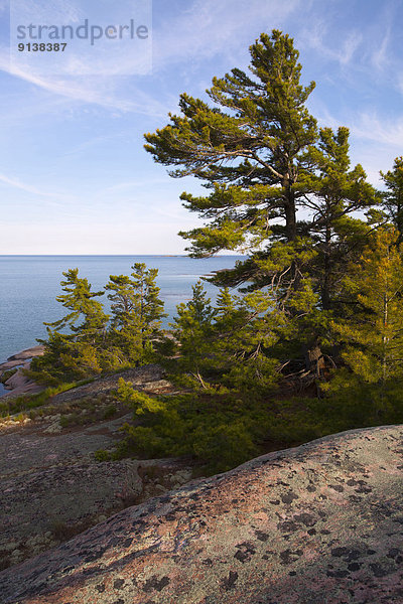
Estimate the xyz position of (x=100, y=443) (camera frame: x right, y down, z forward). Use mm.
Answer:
(-3254, 4549, 9594)

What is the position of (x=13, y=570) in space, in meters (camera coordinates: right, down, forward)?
(-1.78, 2.55, 2.83)

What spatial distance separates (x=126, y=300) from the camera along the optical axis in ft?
114

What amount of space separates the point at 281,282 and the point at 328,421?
7098 mm

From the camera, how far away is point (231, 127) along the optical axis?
11398 mm

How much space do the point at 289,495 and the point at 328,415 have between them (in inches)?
277

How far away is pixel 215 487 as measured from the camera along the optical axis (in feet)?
9.93

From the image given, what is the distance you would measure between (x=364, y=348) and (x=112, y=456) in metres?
9.30

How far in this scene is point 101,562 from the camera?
2.18 m

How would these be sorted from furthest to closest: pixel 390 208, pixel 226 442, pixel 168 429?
1. pixel 390 208
2. pixel 168 429
3. pixel 226 442

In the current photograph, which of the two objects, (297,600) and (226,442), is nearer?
(297,600)

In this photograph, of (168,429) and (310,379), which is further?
(310,379)

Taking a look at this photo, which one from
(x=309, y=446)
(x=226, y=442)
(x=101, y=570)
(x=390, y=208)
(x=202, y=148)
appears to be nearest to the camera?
(x=101, y=570)

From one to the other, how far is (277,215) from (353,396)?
954 centimetres

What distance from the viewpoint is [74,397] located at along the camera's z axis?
17.8 metres

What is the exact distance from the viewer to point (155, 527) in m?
2.48

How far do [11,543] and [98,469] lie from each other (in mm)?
2275

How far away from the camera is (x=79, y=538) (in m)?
2.87

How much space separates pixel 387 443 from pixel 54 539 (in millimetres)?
4908

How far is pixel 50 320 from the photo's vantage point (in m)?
62.5

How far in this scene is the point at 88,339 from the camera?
34.2 m

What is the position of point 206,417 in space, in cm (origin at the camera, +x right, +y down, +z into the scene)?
(15, 373, 966)

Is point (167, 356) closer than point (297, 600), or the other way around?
point (297, 600)
